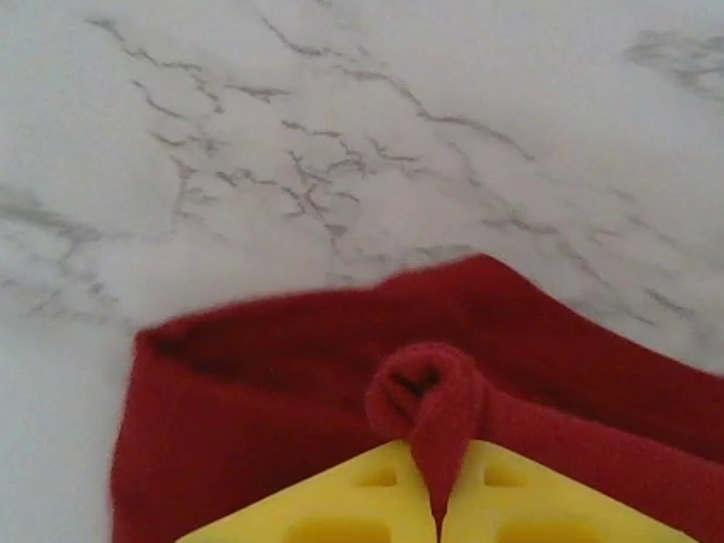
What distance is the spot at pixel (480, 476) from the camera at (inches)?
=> About 3.2 inches from the camera.
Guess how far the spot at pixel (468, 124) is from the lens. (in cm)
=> 19.2 centimeters from the camera.
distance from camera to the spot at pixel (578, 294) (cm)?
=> 19.7 centimeters.
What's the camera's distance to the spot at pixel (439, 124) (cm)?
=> Roughly 19.0 centimeters.
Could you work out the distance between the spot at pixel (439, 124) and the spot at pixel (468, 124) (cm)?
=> ~0.9 centimeters
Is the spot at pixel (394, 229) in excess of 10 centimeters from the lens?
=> Yes.
